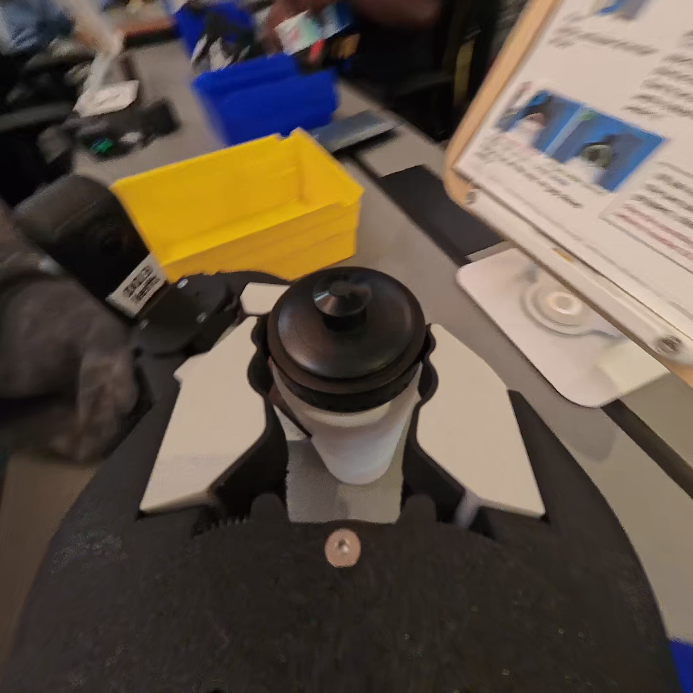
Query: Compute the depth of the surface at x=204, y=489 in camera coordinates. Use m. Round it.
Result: 0.06 metres.
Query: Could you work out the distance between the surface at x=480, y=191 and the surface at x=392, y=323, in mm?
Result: 252 millimetres.
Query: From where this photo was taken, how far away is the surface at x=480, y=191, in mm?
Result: 285 millimetres.
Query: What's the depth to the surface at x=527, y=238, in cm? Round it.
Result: 24 centimetres.
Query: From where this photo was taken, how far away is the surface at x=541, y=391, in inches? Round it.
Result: 12 inches.
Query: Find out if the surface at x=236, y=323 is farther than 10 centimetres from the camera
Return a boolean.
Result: True
